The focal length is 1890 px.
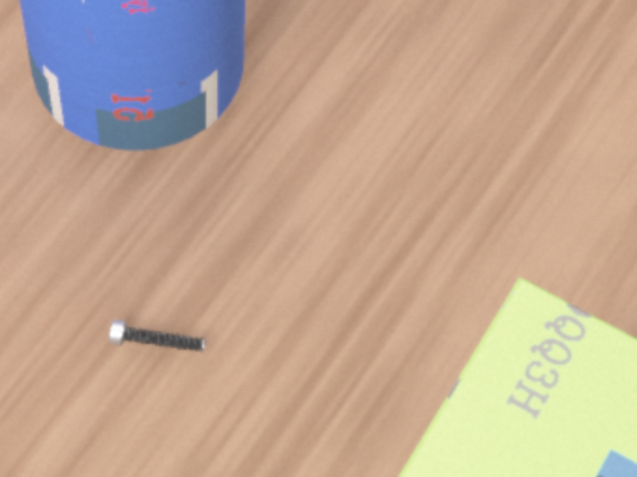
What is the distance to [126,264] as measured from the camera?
1.958ft

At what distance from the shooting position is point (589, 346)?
39.9 centimetres

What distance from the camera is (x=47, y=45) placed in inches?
22.51

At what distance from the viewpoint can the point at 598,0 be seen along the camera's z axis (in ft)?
2.136
